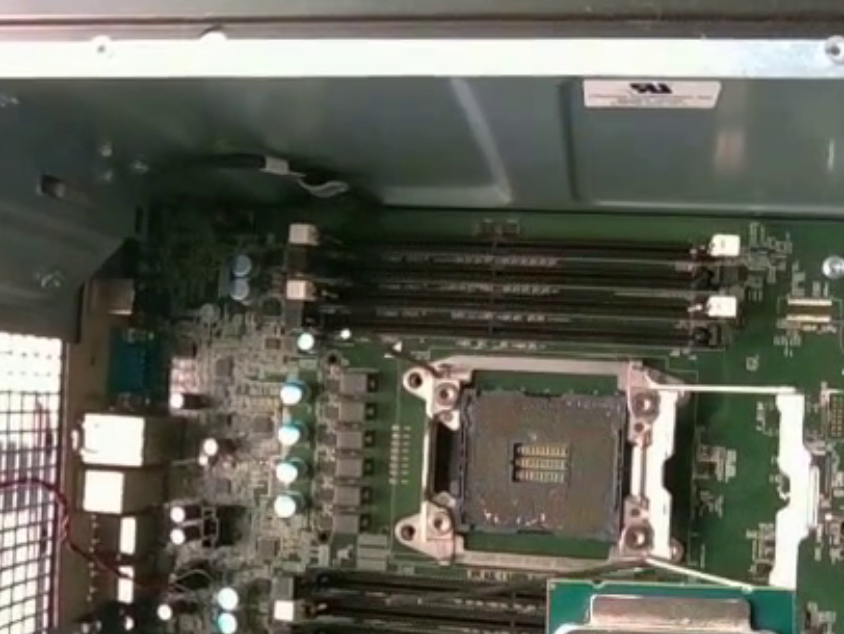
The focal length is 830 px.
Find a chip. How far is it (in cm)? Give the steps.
Position in the image: (539, 458)
Edges: (458, 459), (622, 468)
Size in the image = √((622 − 458)² + (468 − 459)²) = 164 px
Actual size ≈ 5.8 cm
Depth = focal length × actual size ÷ size in the image = 830 × 5.8 ÷ 164 = 29.4 cm
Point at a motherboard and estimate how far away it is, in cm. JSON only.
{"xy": [447, 410], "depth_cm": 29.4}
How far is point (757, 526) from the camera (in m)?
0.282
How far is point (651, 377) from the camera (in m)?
0.284
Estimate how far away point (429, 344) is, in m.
0.298
